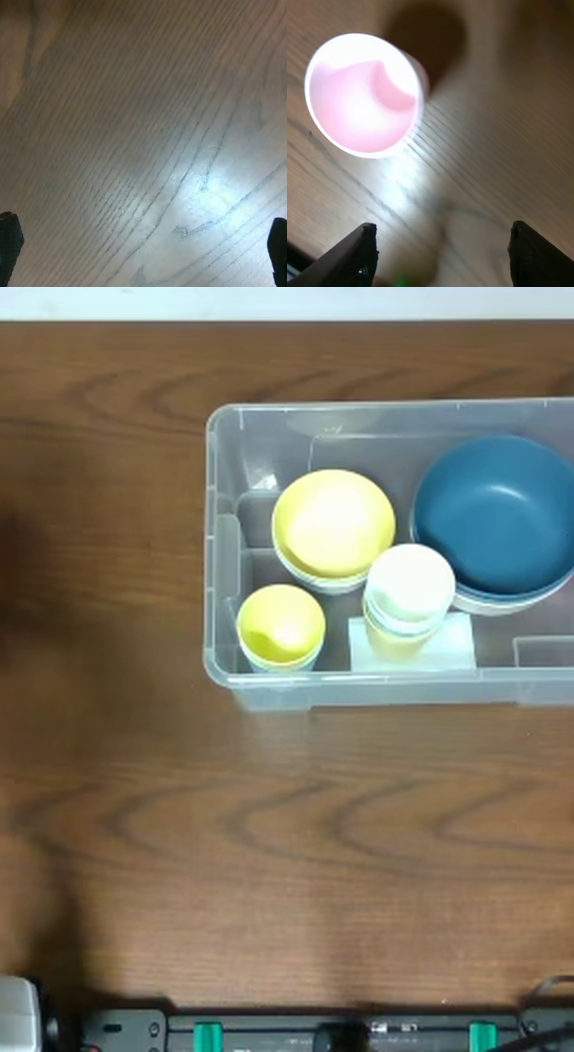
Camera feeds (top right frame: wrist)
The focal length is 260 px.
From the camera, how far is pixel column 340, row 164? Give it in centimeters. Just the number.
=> 28.0
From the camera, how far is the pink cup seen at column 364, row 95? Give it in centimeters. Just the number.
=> 24.2
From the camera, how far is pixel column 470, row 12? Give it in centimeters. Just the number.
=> 21.4
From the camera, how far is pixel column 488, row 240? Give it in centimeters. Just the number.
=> 28.1
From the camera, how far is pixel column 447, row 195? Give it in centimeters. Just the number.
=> 27.2
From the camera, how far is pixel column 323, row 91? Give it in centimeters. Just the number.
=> 18.6
